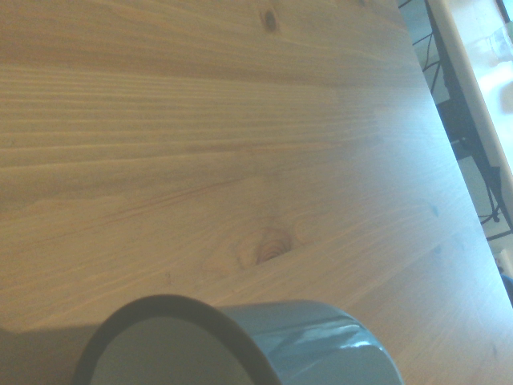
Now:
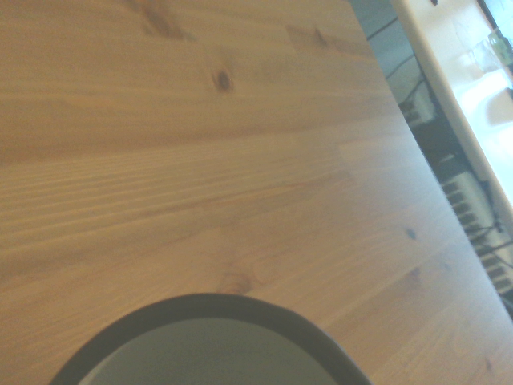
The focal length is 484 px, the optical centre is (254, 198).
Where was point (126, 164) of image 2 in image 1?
[174, 91]
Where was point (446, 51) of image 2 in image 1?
[468, 31]
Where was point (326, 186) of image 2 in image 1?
[362, 149]
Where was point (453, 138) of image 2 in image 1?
[468, 121]
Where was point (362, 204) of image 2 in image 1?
[393, 174]
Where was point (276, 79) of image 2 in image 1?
[320, 27]
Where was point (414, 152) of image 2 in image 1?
[438, 128]
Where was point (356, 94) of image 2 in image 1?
[390, 58]
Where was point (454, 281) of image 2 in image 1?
[470, 264]
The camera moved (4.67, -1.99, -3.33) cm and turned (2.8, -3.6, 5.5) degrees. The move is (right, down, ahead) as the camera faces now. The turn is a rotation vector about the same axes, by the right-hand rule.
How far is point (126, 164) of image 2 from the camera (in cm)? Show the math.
Match in image 1: (174, 91)
Lens distortion: small
With the camera's turn undone = (174, 91) rotated by (-2.8, 3.6, -5.5) degrees = (197, 123)
Shift in x = 197 - 126 = 71 px
Pixels from centre = 197 - 254 = -57 px
Depth = (focal length * move right - pixels from centre * move ahead) / shift = (484 * 4.67 - (-57) * (-3.33)) / 71 = (2260.28 - 189.81) / 71 = 2070.47 / 71 = 29.2 cm
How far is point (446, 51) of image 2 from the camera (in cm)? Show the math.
Match in image 1: (468, 31)
Lens distortion: small
With the camera's turn undone = (468, 31) rotated by (-2.8, 3.6, -5.5) degrees = (485, 31)
Shift in x = 485 - 446 = 39 px
Pixels from centre = 485 - 254 = 231 px
Depth = (focal length * move right - pixels from centre * move ahead) / shift = (484 * 4.67 - 231 * (-3.33)) / 39 = (2260.28 - (-769.23)) / 39 = 3029.51 / 39 = 77.7 cm
